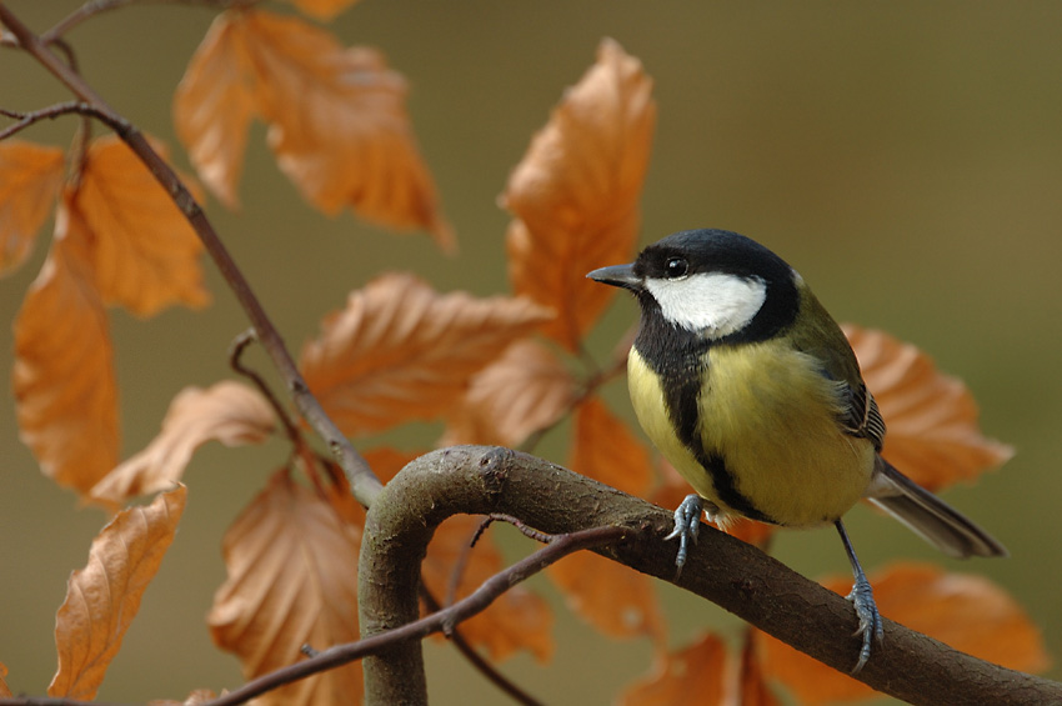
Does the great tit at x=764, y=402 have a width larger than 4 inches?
no

